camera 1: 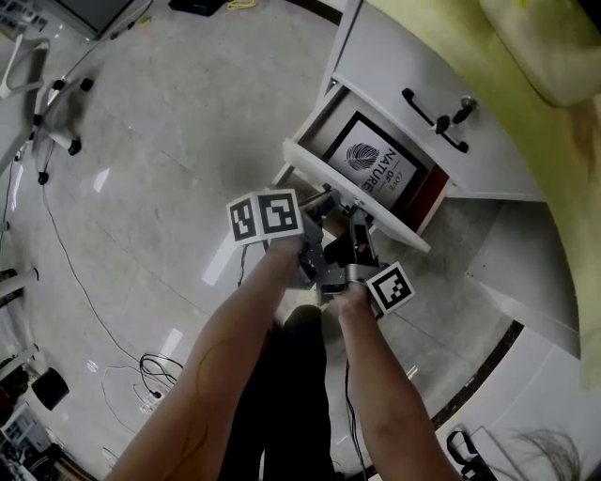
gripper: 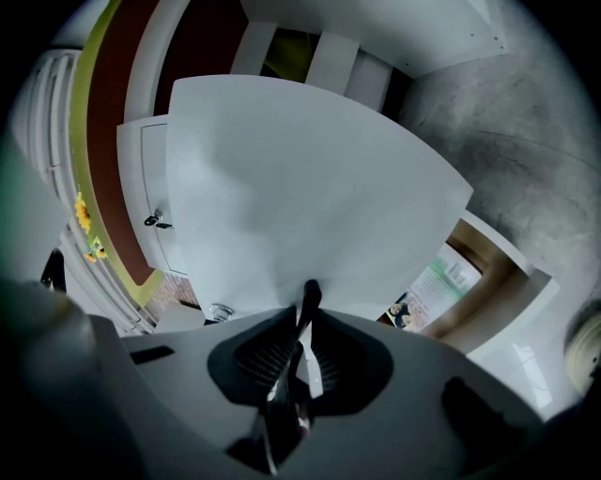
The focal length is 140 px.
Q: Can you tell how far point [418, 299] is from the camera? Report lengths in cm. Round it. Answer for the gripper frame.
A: 23
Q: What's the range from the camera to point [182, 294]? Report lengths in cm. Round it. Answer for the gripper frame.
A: 121
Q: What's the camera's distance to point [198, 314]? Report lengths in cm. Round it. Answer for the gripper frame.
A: 121
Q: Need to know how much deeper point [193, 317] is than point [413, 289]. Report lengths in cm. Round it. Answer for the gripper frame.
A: 92
